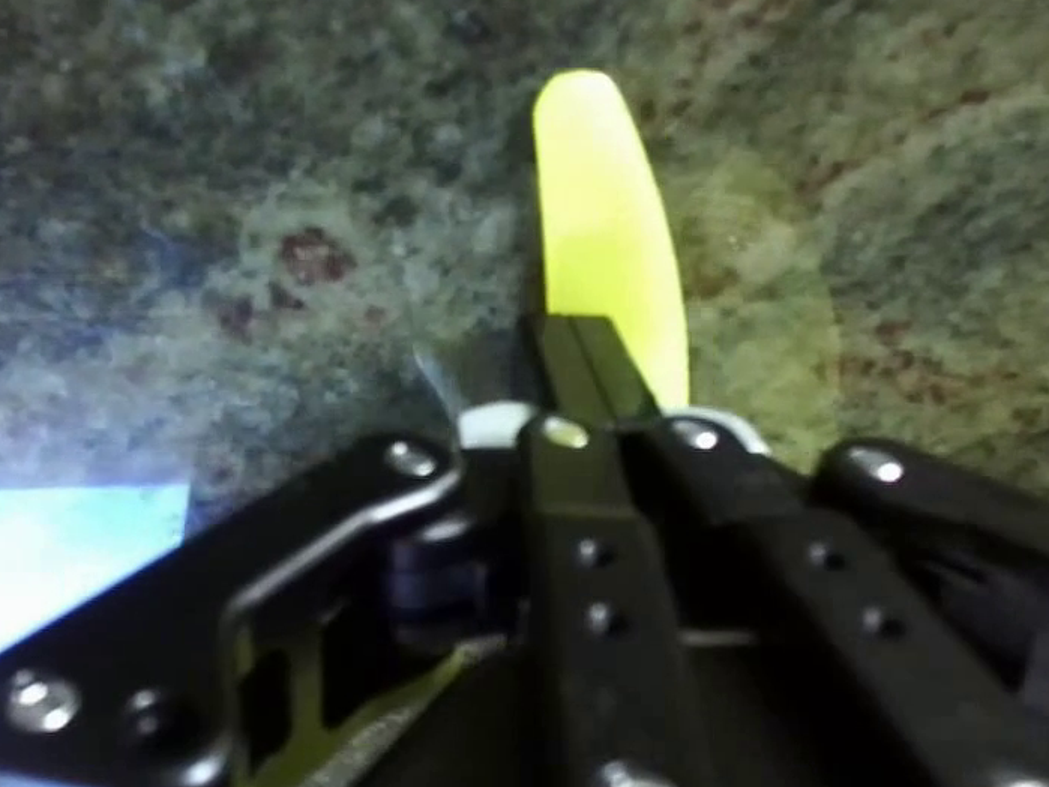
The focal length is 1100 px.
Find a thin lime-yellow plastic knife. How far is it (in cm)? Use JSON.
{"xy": [610, 262], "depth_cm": 16.1}
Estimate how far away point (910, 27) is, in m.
0.15
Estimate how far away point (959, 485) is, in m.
0.12
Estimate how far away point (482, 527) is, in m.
0.12
